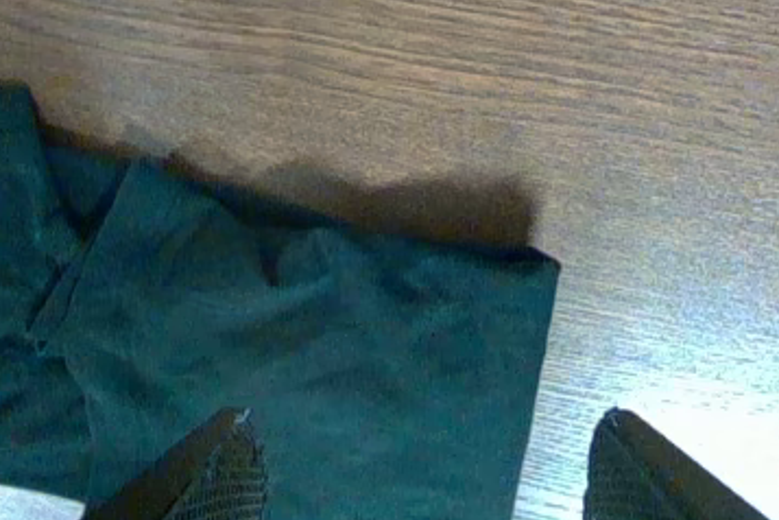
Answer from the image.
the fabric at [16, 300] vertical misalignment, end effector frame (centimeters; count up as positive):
-8.2
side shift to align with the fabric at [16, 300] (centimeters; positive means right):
-15.9
